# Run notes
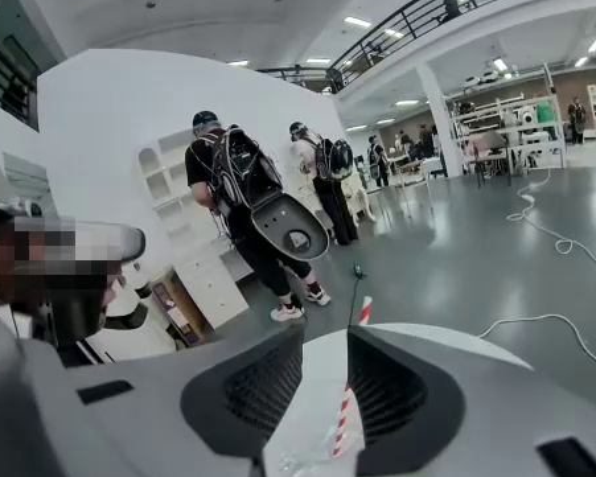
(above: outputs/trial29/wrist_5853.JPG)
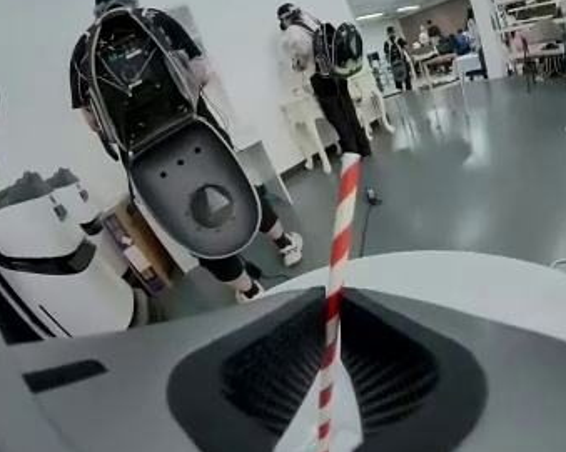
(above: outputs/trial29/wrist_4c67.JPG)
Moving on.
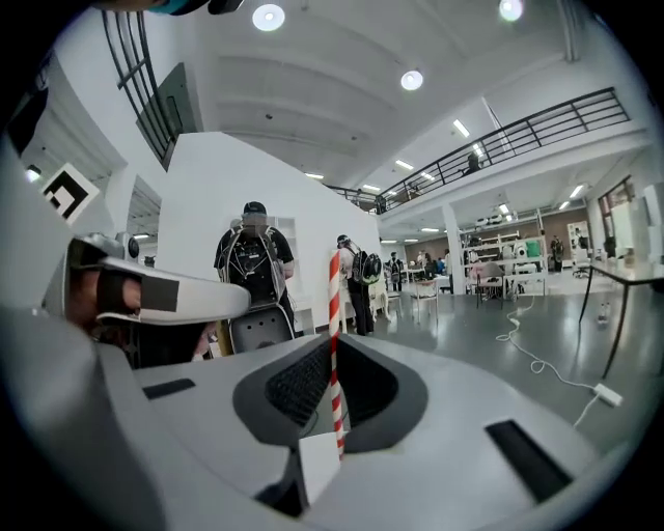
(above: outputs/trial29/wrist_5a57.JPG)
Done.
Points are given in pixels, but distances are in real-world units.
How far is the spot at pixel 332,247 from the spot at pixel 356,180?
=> around 5.82 meters
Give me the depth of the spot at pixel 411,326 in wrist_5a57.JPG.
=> around 2.33 meters
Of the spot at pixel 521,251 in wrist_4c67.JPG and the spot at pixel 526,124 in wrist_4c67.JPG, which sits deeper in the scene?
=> the spot at pixel 526,124 in wrist_4c67.JPG
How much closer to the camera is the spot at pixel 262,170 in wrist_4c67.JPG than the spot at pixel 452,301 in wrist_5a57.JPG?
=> 0.82 meters
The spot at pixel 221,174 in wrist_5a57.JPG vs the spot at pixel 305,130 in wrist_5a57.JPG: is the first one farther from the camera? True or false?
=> false
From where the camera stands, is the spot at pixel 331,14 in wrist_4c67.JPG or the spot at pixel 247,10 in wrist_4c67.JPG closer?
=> the spot at pixel 247,10 in wrist_4c67.JPG
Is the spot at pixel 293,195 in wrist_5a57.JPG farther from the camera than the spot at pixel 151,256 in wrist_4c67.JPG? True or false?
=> true
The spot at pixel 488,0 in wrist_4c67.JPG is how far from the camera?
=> around 1.84 meters
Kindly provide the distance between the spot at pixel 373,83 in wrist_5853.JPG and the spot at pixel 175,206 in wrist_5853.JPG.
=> around 4.75 meters
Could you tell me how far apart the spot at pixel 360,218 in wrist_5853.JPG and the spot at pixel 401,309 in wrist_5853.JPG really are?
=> around 2.30 meters
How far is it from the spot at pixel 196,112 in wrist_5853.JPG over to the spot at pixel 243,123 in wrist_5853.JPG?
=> around 0.58 meters
